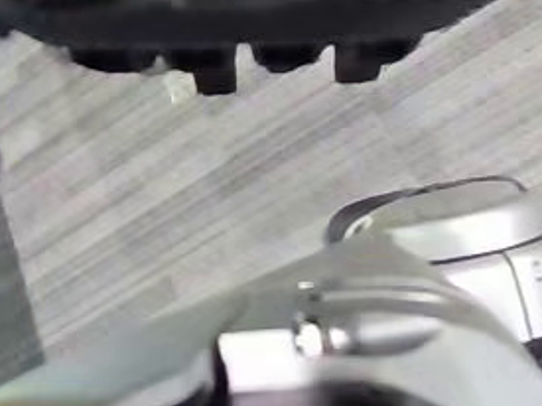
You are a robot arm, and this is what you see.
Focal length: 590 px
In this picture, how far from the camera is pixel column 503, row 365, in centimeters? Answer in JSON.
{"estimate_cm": 15.5}
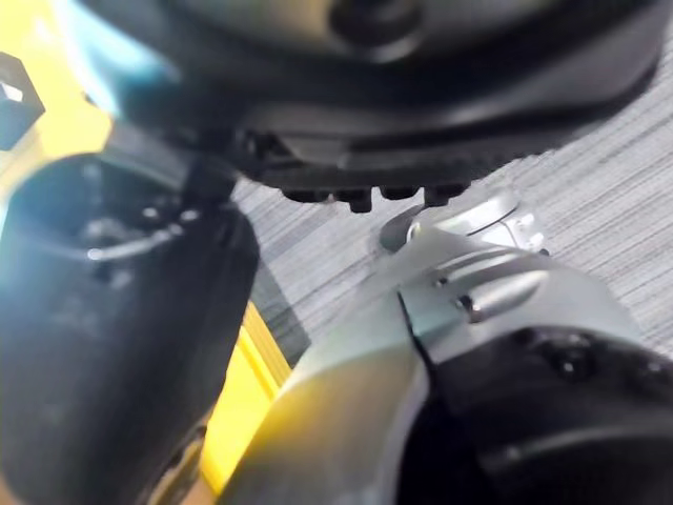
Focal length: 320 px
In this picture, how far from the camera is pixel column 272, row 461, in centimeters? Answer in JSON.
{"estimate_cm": 6.3}
